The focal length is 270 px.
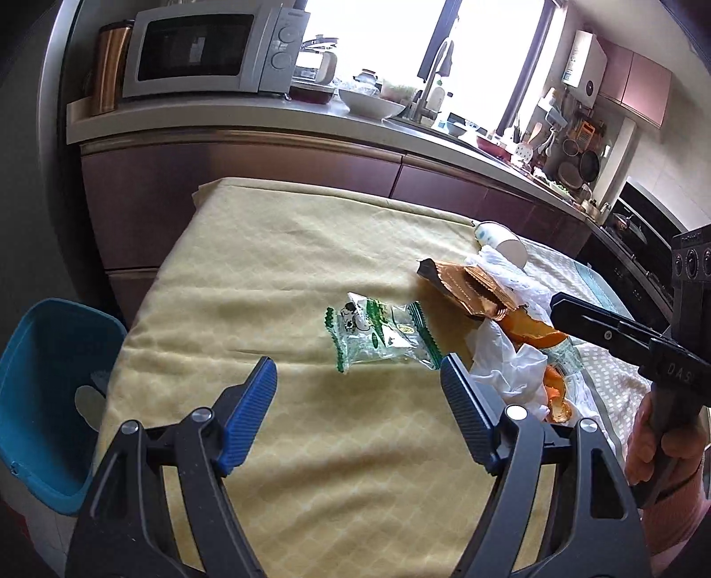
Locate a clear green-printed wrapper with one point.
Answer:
(380, 336)

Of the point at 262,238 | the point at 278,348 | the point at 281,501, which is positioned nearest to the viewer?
the point at 281,501

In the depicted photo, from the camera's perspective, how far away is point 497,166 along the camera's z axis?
0.692 m

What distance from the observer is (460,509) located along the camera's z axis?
0.368ft

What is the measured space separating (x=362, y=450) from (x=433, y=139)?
68.3cm

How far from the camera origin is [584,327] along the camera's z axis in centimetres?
11.6

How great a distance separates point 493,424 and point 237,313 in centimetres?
16.2

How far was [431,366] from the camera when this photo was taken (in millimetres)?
186

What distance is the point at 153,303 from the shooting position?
15.1 cm

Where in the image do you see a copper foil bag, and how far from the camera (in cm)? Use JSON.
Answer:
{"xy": [466, 284], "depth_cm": 24.0}

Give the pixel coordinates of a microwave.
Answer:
(209, 49)

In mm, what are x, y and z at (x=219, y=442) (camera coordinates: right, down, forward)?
(-41, 46, 64)

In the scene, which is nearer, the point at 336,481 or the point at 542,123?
the point at 336,481

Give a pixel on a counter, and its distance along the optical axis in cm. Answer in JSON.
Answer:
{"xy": [267, 116], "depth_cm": 40.5}

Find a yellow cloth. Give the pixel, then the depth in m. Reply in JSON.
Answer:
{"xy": [275, 266], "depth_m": 0.217}

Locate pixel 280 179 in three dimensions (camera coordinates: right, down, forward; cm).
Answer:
(-15.7, -21.8, 50.5)

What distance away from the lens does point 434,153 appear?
23.32 inches

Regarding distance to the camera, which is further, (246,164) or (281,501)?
(246,164)

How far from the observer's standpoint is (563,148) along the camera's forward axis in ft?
4.557

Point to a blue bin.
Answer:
(48, 378)

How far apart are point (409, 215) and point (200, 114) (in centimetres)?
40.3

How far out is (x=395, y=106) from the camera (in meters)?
0.583

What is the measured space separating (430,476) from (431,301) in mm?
154
